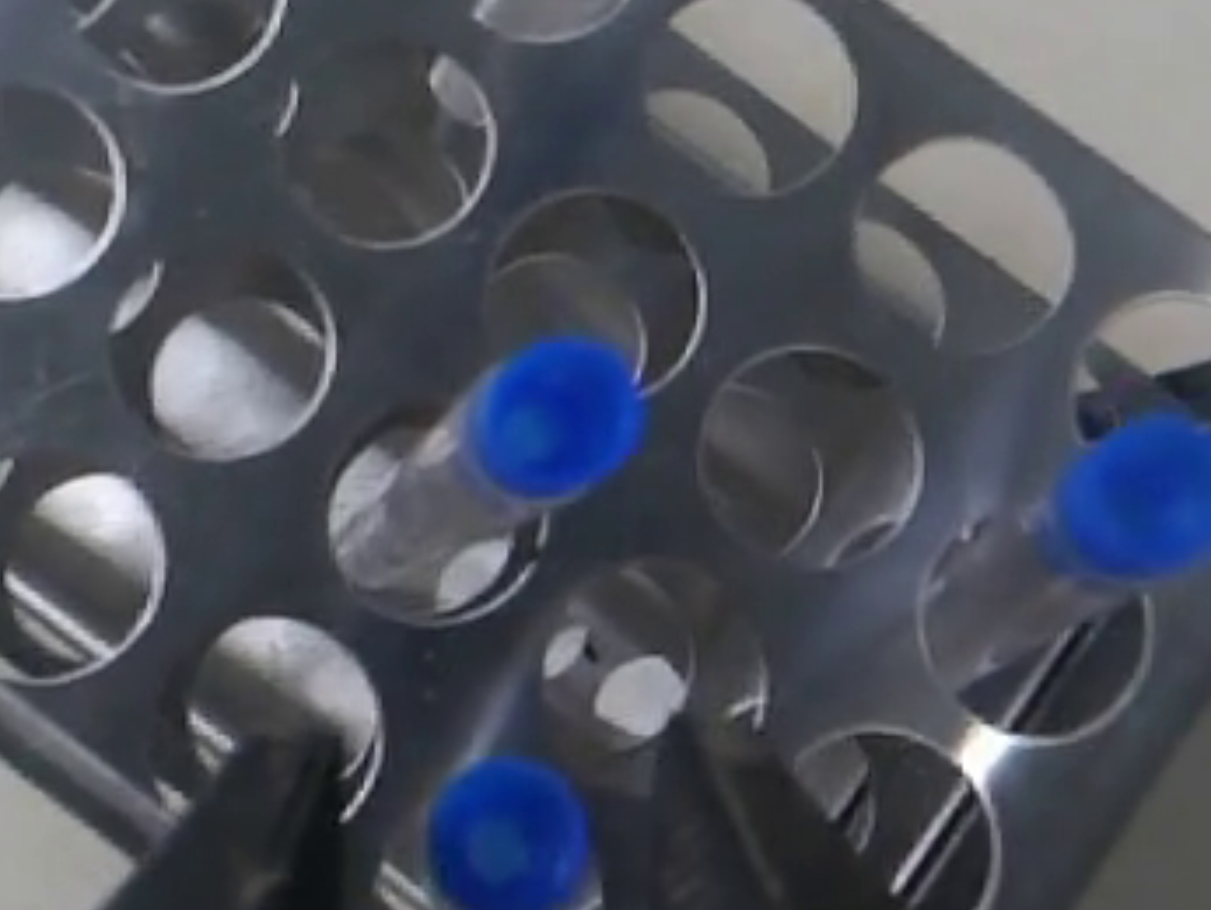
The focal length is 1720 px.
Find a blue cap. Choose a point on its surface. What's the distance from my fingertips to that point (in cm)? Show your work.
Where the fingertips would meet: at (505, 840), depth ≈ 12.0 cm
Blue cap: at (505, 831), depth ≈ 15.0 cm
Ahead = object depth - fingertip depth = 15.0 - 12.0 = 3.0 cm
Right of the fingertips ≈ 0.0 cm
Down from the fingertips ≈ 0.7 cm
Total distance = √(ahead² + right² + down²) = √(3.0² + 0.0² + 0.7²) = 3.1 cm
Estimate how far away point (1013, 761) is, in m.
0.162
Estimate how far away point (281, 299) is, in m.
0.169
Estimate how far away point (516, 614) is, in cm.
16.3
